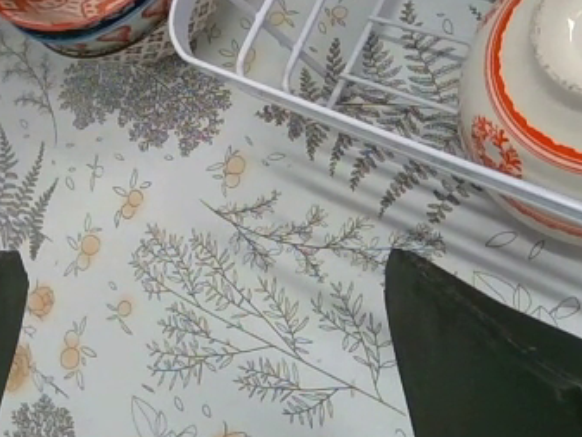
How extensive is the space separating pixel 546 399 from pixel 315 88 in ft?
0.859

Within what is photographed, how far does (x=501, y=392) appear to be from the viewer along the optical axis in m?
0.094

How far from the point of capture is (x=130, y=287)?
0.347 meters

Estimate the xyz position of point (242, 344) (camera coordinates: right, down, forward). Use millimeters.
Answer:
(-23, 58, 317)

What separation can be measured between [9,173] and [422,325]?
33.6 centimetres

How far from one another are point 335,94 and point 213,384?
14.5 cm

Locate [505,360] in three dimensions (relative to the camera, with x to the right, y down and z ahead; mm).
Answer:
(28, 18, 93)

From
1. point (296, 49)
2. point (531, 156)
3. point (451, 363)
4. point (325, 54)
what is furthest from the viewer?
point (325, 54)

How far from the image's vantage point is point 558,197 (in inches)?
8.10

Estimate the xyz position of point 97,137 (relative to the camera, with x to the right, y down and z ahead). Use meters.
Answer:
(-0.111, -0.046, 0.376)

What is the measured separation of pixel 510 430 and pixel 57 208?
328 millimetres

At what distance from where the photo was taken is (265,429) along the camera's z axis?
30.5 cm

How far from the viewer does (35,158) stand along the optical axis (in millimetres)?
392

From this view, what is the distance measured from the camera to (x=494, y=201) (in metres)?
0.287

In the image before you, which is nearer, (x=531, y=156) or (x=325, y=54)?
(x=531, y=156)

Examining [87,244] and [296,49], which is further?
[87,244]

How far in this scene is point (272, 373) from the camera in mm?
309

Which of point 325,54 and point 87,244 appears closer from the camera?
point 325,54

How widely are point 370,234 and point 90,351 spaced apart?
0.158 m

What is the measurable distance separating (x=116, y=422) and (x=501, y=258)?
196mm

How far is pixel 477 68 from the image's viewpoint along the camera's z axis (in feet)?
0.798

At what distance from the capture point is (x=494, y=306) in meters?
0.114

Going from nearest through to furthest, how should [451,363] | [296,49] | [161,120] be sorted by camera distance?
1. [451,363]
2. [296,49]
3. [161,120]
